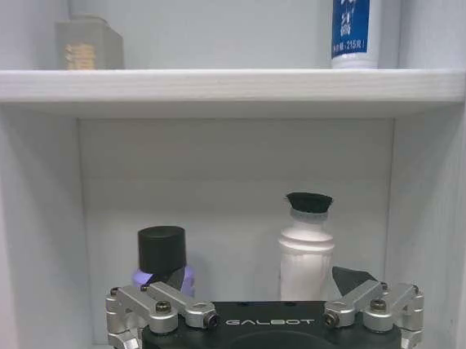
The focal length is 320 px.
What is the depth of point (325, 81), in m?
0.170
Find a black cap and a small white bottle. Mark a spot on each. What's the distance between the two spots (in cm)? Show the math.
Black cap: at (162, 242), depth ≈ 21.6 cm
Small white bottle: at (308, 246), depth ≈ 20.7 cm
Gap across the image ≈ 9.6 cm
Depth gap = 21.6 − 20.7 = 0.9 cm
Distance = √(gap across the image² + depth gap²) = √(9.6² + 0.9²) = 9.6 cm
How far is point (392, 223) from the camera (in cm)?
25.5
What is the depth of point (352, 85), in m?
0.169
